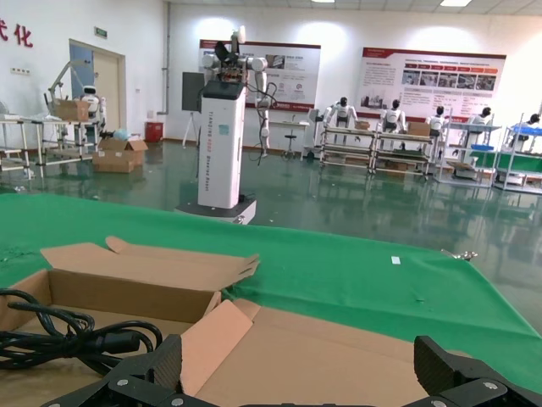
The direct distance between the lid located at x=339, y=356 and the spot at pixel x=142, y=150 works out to five hundred thirty-six centimetres.
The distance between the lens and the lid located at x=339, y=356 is forty centimetres.
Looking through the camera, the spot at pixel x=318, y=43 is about six hundred seven centimetres away.
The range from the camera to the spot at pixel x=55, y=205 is eighty-six centimetres.
